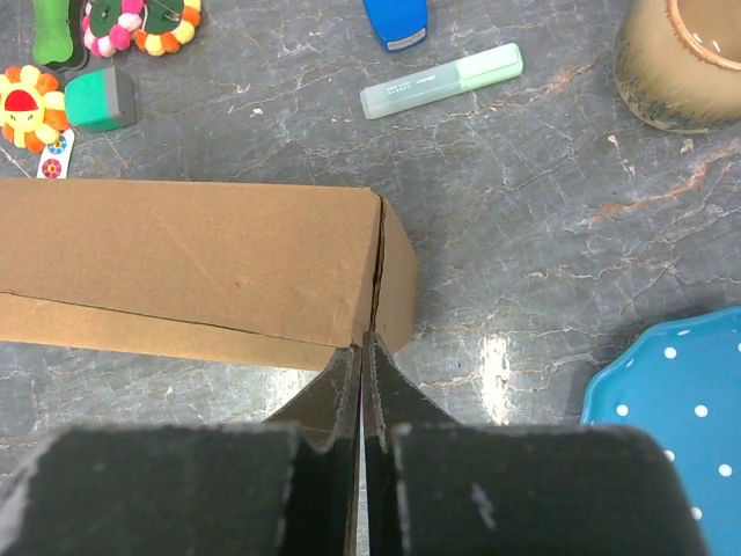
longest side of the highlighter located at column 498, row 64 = 0.117 m
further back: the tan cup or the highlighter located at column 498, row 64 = the highlighter
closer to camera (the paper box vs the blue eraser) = the paper box
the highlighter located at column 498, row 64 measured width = 0.022 m
